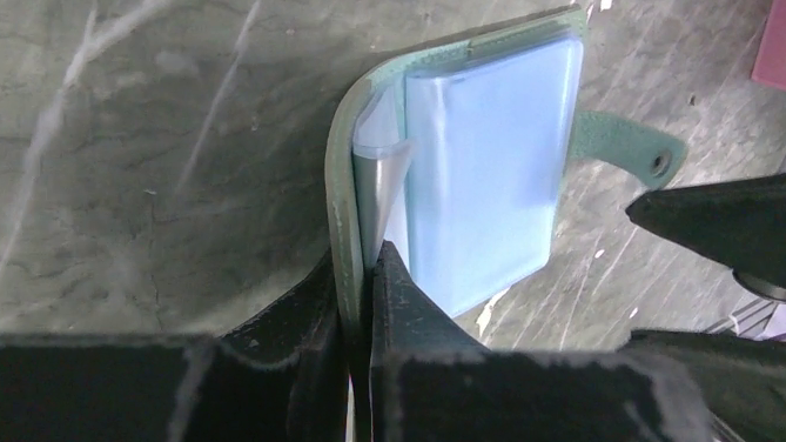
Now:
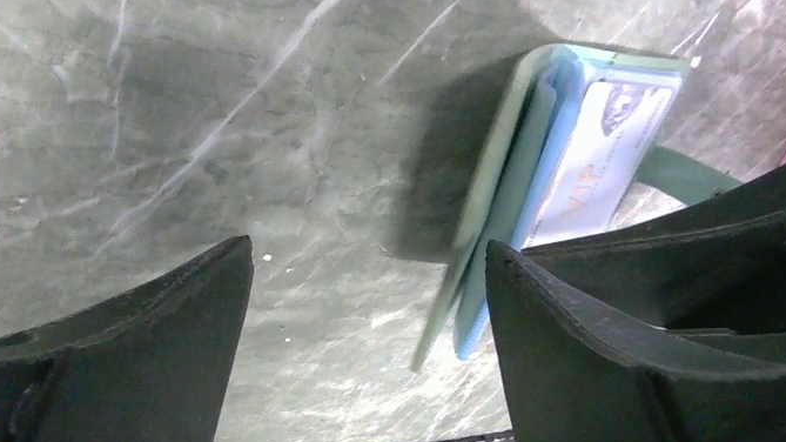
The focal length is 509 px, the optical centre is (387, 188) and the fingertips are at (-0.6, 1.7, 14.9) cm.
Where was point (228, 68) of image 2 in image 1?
out of view
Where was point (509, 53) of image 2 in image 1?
[346, 88]
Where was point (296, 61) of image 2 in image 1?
[42, 212]
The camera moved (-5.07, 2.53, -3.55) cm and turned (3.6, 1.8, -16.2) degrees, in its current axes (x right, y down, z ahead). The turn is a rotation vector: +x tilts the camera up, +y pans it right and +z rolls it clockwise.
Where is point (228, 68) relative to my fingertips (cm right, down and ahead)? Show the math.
Same point in image 1: out of view, so can't triangulate
Estimated depth ≈ 13.2 cm
Right of the camera = (x − centre x) × depth / focal length = (228 − 387) × 13.2 / 509 = -4.1 cm
Down from the camera = (y − centre y) × depth / focal length = (68 − 188) × 13.2 / 509 = -3.1 cm
Offset = (right, down, depth) − fingertips = (-4.1, -3.1, 13.2) − (-0.6, 1.7, 14.9) = (-3.5, -4.8, -1.7) cm
Between the fingers? no
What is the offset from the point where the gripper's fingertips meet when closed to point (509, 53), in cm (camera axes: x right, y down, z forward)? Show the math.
Same point in image 1: (346, 88)
Lens distortion: small
Corrected for the turn = (346, 88) rotated by (-3.6, -1.8, 16.2) degrees = (355, 111)
Parallax in x = 355 − 509 = -154 px
Pixels from centre = 355 − 387 = -32 px
Depth = (focal length × move right − pixels from centre × move ahead) / parallax = (509 × (-5.07) − (-32) × (-3.55)) / (-154) = (-2580.63 − 113.6) / (-154) = -2694.23 / (-154) = 17.5 cm
Right of the camera = (x − centre x) × depth / focal length = (509 − 387) × 17.5 / 509 = 4.2 cm
Down from the camera = (y − centre y) × depth / focal length = (53 − 188) × 17.5 / 509 = -4.6 cm
Offset = (right, down, depth) − fingertips = (4.2, -4.6, 17.5) − (-0.6, 1.7, 14.9) = (4.8, -6.3, 2.6) cm
Between the fingers? no
